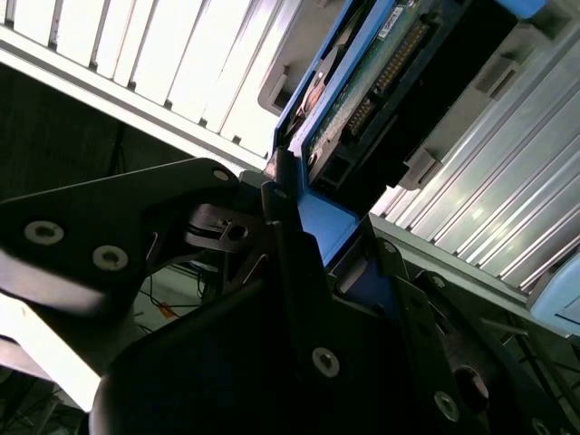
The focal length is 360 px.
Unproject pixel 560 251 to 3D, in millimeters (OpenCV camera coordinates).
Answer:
(355, 48, 463)

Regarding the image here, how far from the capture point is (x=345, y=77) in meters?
0.140

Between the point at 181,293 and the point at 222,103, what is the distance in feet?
3.873

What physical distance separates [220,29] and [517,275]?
480 mm

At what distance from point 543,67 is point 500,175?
0.117 m

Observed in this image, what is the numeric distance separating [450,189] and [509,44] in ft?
0.520

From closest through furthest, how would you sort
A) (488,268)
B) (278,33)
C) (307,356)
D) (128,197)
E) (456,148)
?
1. (307,356)
2. (128,197)
3. (278,33)
4. (456,148)
5. (488,268)

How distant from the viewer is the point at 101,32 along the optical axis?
0.340m

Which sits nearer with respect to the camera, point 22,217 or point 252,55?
point 22,217

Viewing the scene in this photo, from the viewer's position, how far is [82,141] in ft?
4.119

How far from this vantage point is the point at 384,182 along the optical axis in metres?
0.125

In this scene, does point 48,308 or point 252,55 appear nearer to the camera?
point 48,308

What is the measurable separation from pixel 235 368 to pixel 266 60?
1.115ft

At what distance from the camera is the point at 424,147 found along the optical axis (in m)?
0.385

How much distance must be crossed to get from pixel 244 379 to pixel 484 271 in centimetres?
50.7

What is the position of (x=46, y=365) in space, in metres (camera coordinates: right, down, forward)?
(-0.048, 0.030, 0.070)

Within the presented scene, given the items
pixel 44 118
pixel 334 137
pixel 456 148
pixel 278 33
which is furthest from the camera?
pixel 44 118

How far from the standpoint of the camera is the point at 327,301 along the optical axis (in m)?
0.079

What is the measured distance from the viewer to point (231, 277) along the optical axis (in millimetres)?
107

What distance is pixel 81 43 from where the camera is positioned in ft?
1.135

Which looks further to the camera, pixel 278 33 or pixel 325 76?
pixel 278 33

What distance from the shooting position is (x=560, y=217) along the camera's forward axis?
437mm

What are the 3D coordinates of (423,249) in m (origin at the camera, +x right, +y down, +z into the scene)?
(0.176, 0.045, 0.468)
